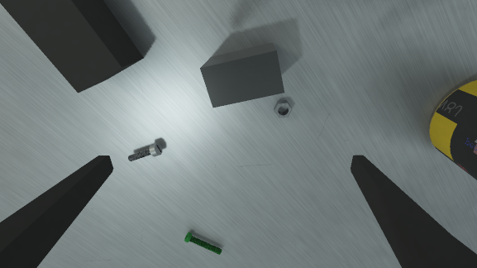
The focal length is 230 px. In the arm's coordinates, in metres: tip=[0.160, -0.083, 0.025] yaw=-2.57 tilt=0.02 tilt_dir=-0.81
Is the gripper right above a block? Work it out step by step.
Block: pixel (243, 75)
Going straight down, the gripper lands at: (243, 85)
Gap right in the picture ~ 0.002 m
Gap up in the picture ~ 0.019 m
Picture right, in the arm's axes = (cos(yaw), sin(yaw)) = (cos(-2.57), sin(-2.57)) = (-0.841, -0.541)
Picture up, in the arm's axes = (-sin(yaw), cos(yaw)) = (0.541, -0.841)
Move = gap right * picture right + gap up * picture up = 0.002 * (-0.841, -0.541) + 0.019 * (0.541, -0.841) = (0.009, -0.017) m
Target = tip + move = (0.160, -0.083) + (0.009, -0.017) = (0.169, -0.100) m
Distance to move = sqrt(0.009**2 + (-0.017)**2) = 0.019 m
Lined up (within 0.02 m)? 0.019 < 0.02, so yes
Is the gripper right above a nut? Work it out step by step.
Nut: pixel (283, 113)
Going straight down, the gripper lands at: (243, 85)
Gap right in the picture ~ 0.033 m
Gap up in the picture ~ -0.023 m
Picture right, in the arm's axes = (cos(yaw), sin(yaw)) = (cos(-2.57), sin(-2.57)) = (-0.841, -0.541)
Picture up, in the arm's axes = (-sin(yaw), cos(yaw)) = (0.541, -0.841)
Move = gap right * picture right + gap up * picture up = 0.033 * (-0.841, -0.541) + (-0.023) * (0.541, -0.841) = (-0.040, 0.001) m
Target = tip + move = (0.160, -0.083) + (-0.040, 0.001) = (0.120, -0.082) m
Distance to move = sqrt((-0.040)**2 + 0.001**2) = 0.040 m
Lined up (within 0.02 m)? 0.040 >= 0.02, so no
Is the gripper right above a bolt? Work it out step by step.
Bolt: pixel (153, 150)
Going straight down, the gripper lands at: (243, 85)
Gap right in the picture ~ -0.079 m
Gap up in the picture ~ -0.054 m
Picture right, in the arm's axes = (cos(yaw), sin(yaw)) = (cos(-2.57), sin(-2.57)) = (-0.841, -0.541)
Picture up, in the arm's axes = (-sin(yaw), cos(yaw)) = (0.541, -0.841)
Move = gap right * picture right + gap up * picture up = -0.079 * (-0.841, -0.541) + (-0.054) * (0.541, -0.841) = (0.037, 0.088) m
Target = tip + move = (0.160, -0.083) + (0.037, 0.088) = (0.197, 0.005) m
Distance to move = sqrt(0.037**2 + 0.088**2) = 0.095 m
Lined up (within 0.02 m)? 0.095 >= 0.02, so no
